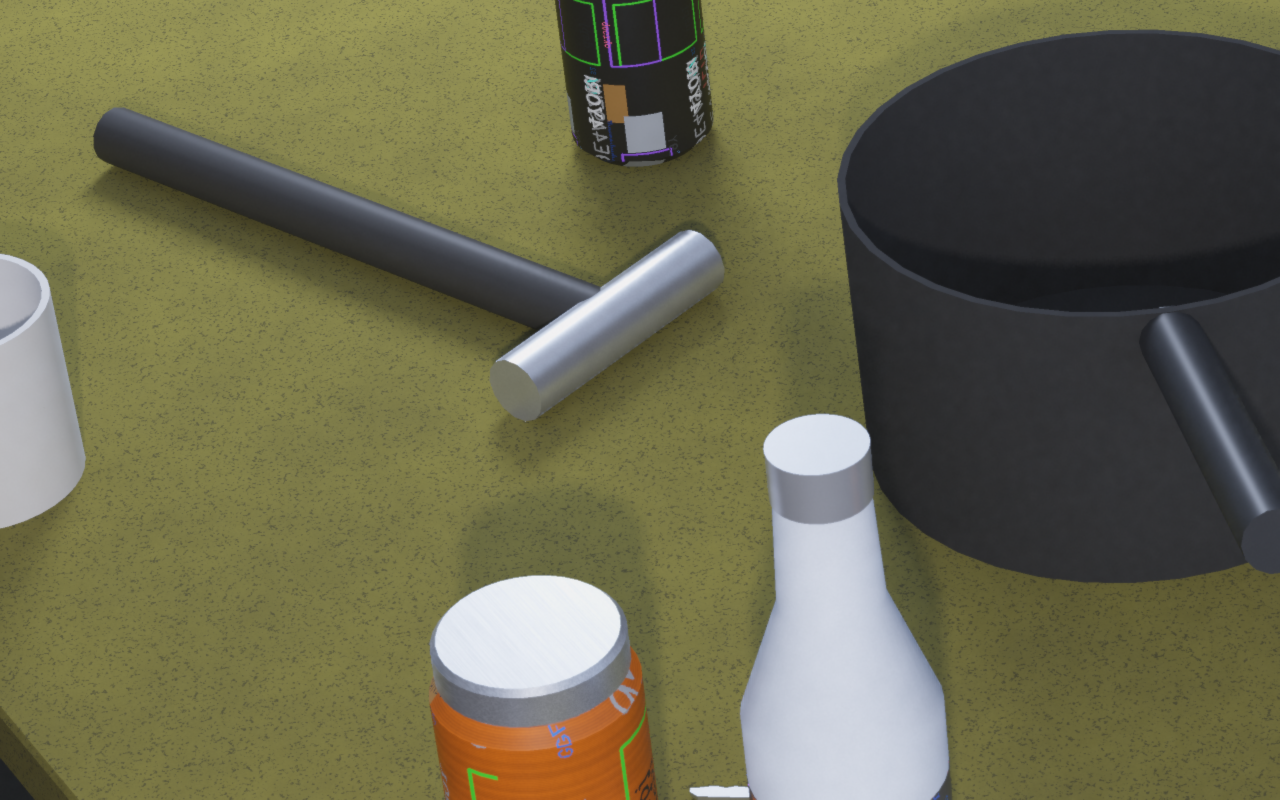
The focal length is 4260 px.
the pot at (1076, 226) compared to the bottle at (836, 640), nearer:
The bottle
the jar at (539, 696) distance to camera:
1.26 m
measured depth of the point at (799, 557):
1.20 m
estimated 3D distance, the hammer at (437, 258) to the jar at (539, 696):
0.47 m
